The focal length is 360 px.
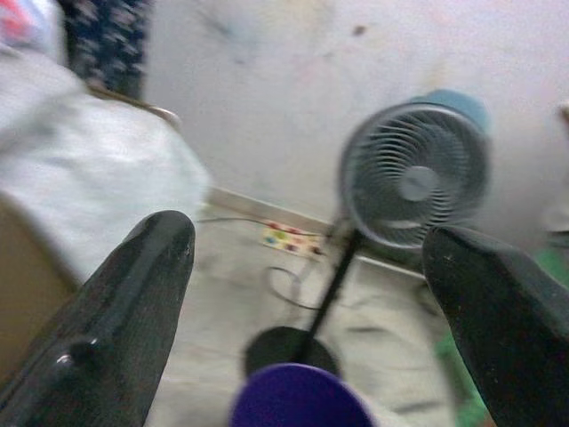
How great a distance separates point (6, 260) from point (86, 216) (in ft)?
0.185

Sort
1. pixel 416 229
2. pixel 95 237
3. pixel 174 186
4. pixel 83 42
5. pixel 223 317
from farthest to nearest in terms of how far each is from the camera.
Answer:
pixel 223 317 > pixel 83 42 > pixel 416 229 > pixel 174 186 > pixel 95 237

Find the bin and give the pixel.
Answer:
(300, 398)

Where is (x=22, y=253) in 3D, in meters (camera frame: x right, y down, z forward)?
(-0.165, 0.025, 0.223)

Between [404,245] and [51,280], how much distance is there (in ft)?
1.824

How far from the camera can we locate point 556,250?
0.922 meters

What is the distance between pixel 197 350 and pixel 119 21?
90.1 cm

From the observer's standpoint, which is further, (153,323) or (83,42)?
(83,42)

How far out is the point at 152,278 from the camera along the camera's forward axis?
0.225 ft

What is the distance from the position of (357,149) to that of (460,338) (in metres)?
0.547

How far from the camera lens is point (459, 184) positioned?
631 mm

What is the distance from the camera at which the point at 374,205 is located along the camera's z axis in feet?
2.120

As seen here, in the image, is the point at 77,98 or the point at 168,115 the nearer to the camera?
the point at 77,98

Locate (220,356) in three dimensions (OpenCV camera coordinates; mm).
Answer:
(-178, 377, 954)

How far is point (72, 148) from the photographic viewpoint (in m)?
0.261

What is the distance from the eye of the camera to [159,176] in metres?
0.327

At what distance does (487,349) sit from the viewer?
7.2 cm

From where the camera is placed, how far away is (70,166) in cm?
25.5
